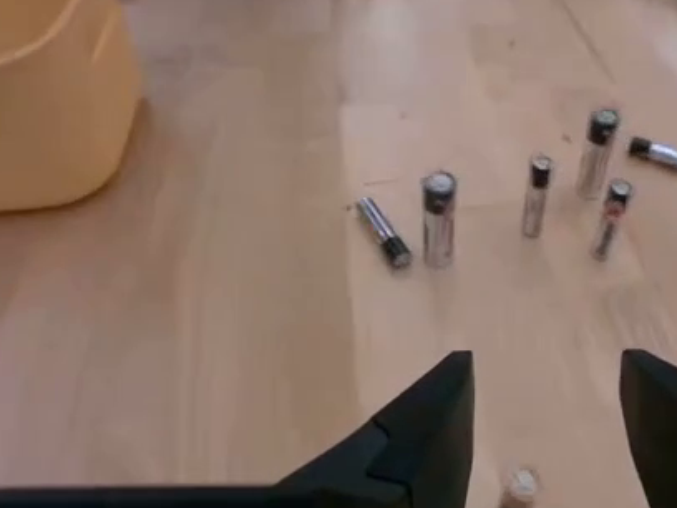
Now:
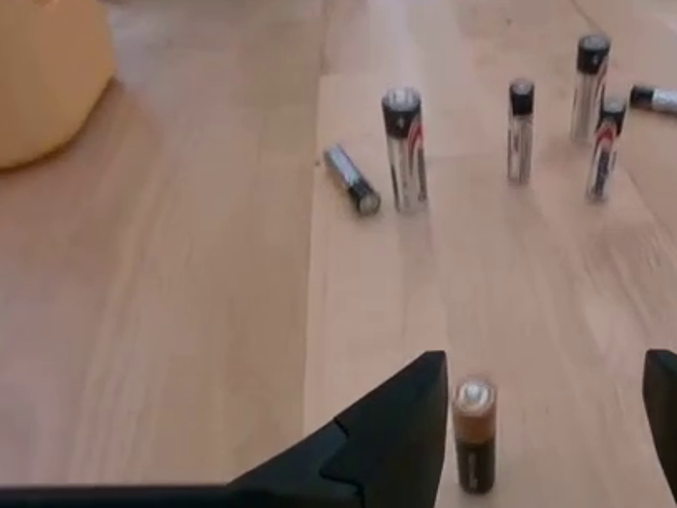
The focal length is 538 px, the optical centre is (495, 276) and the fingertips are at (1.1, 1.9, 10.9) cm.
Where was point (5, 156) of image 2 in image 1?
[61, 197]
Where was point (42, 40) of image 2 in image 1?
[95, 89]
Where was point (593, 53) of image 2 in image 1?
[603, 127]
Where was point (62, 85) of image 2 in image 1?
[109, 126]
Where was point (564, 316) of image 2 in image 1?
[573, 373]
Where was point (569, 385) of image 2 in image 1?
[579, 439]
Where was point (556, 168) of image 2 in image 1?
[564, 221]
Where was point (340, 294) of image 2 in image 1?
[384, 348]
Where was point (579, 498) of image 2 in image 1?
out of view
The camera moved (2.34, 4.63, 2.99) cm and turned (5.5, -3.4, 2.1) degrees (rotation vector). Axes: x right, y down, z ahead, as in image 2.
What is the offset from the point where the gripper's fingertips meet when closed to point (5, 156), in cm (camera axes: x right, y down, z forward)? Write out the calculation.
Same point in image 1: (61, 197)
Lens distortion: small
Corrected for the turn = (61, 197) rotated by (-5.5, 3.4, -2.1) degrees = (113, 266)
Shift in y = 266 − 156 = 110 px
Pixels from centre = 266 − 276 = -10 px
Depth = (focal length × move down − pixels from centre × move ahead) ÷ shift = (538 × 4.63 − (-10) × 2.99) ÷ 110 = (2490.94 − (-29.9)) ÷ 110 = 2520.84 ÷ 110 = 22.9 cm
Right of the camera ≈ -21.1 cm
Down from the camera ≈ -5.2 cm
From the fingertips = (right, down, depth) − fingertips = (-21.1, -5.2, 22.9) − (1.1, 1.9, 10.9) = (-22.2, -7.1, 12.0) cm
Between the fingers? no
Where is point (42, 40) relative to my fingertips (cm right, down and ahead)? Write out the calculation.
Same point in image 1: (95, 89)
Lens distortion: small
Corrected for the turn = (95, 89) rotated by (-5.5, 3.4, -2.1) degrees = (147, 164)
Shift in y = 164 − 40 = 124 px
Pixels from centre = 164 − 276 = -112 px
Depth = (focal length × move down − pixels from centre × move ahead) ÷ shift = (538 × 4.63 − (-112) × 2.99) ÷ 124 = (2490.94 − (-334.88)) ÷ 124 = 2825.82 ÷ 124 = 22.8 cm
Right of the camera ≈ -19.5 cm
Down from the camera ≈ -10.1 cm
From the fingertips = (right, down, depth) − fingertips = (-19.5, -10.1, 22.8) − (1.1, 1.9, 10.9) = (-20.6, -12.0, 11.9) cm
Between the fingers? no
